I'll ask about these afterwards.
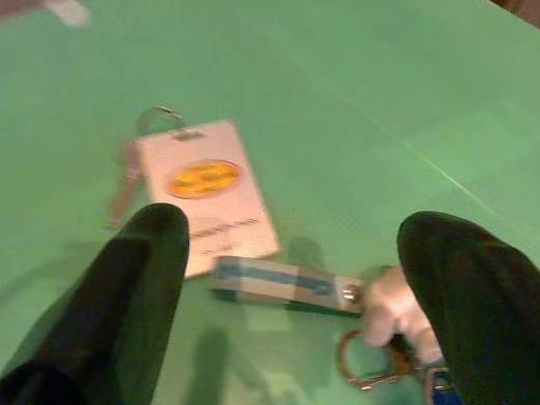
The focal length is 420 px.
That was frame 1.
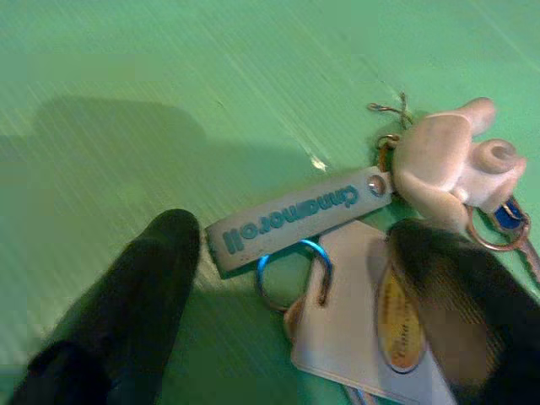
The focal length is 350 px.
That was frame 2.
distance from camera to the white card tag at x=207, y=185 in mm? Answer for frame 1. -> ~204 mm.
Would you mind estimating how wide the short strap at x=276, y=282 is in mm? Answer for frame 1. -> ~16 mm.
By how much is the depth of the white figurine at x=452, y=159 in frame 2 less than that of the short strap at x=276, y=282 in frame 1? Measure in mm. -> 62 mm.
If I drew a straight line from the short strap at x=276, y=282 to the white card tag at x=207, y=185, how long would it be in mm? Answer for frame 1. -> ~61 mm.
